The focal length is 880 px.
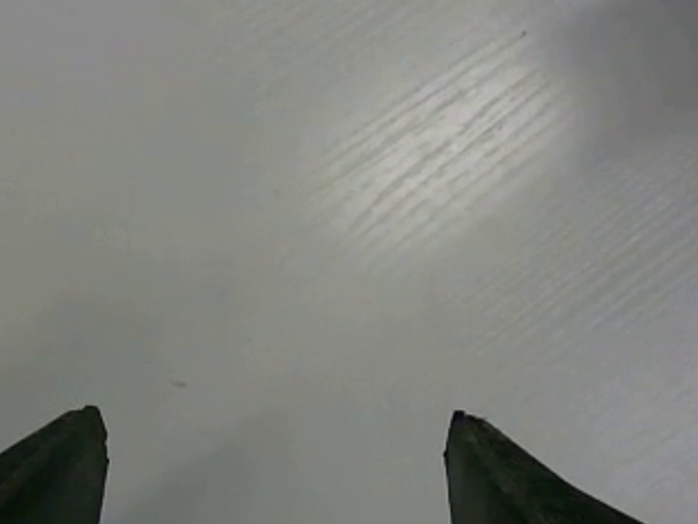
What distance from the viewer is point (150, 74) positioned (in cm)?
29.0

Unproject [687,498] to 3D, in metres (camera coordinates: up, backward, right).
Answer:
(-0.083, -0.304, 0.118)

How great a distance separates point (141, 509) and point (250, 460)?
0.041m

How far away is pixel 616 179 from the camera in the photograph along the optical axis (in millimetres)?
302

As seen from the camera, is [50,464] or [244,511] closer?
[50,464]

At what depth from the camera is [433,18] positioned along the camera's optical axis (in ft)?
0.975

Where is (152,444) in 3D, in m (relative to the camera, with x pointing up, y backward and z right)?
(-0.062, -0.289, -0.066)

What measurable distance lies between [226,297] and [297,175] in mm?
47

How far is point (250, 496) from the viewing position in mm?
292

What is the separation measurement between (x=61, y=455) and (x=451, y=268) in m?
0.193

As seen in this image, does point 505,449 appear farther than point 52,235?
No

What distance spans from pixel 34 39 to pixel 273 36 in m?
0.078

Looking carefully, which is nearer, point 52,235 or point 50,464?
point 50,464

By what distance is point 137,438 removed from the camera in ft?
0.947

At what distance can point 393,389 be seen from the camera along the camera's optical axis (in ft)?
0.971

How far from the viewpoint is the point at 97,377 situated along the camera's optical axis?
288 mm

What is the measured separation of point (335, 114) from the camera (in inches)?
11.59

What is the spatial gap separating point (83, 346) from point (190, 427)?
1.76 inches

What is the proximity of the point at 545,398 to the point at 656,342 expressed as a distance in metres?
0.043

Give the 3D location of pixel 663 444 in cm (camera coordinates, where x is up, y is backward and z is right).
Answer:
(-6.4, -30.4, 10.9)

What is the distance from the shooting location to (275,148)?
0.293 m
